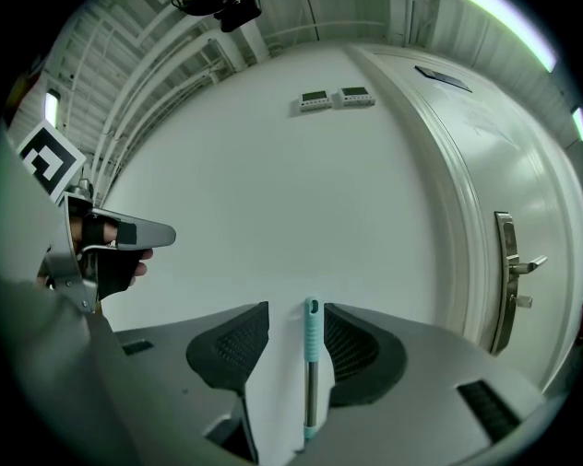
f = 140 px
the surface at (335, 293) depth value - 202 mm
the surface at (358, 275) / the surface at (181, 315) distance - 429 mm
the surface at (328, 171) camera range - 247 mm
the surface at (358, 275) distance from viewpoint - 198 mm
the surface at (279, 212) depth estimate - 256 mm
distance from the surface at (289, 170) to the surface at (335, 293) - 244 mm
